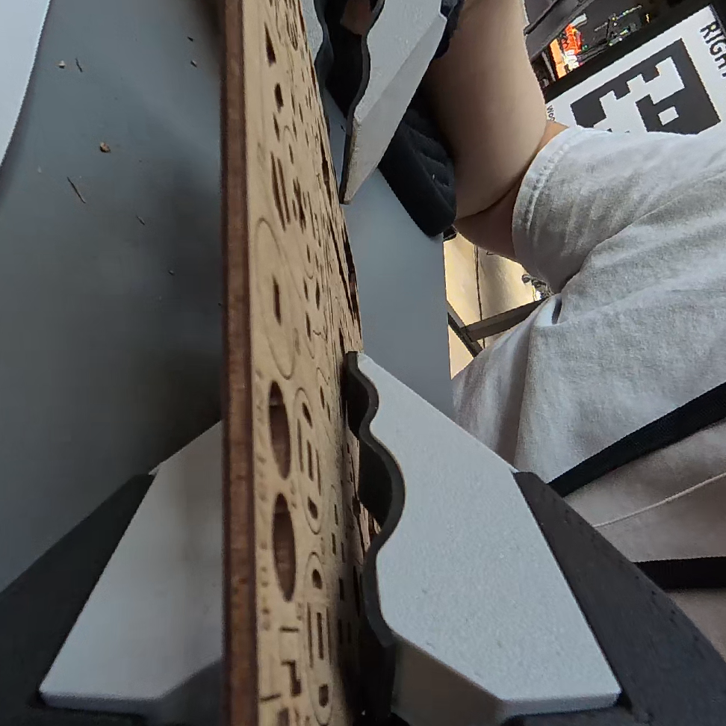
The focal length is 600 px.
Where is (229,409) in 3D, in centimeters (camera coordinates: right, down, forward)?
(-1.3, 0.5, 5.9)

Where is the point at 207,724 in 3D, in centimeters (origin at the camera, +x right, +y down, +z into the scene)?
(-1.8, 4.1, 6.4)

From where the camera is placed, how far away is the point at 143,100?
0.181 meters

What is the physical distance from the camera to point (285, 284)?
88 millimetres

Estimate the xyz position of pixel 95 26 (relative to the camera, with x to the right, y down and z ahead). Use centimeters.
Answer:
(-7.4, -9.1, 17.3)

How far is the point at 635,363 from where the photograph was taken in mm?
332

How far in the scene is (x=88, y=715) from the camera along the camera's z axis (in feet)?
0.194

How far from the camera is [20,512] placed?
0.357 ft

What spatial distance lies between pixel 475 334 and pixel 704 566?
8.671 ft

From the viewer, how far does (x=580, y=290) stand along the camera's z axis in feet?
1.260

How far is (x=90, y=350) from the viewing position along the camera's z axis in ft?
0.445

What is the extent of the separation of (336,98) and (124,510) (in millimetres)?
281

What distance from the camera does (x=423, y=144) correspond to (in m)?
0.374

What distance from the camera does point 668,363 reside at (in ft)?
1.061
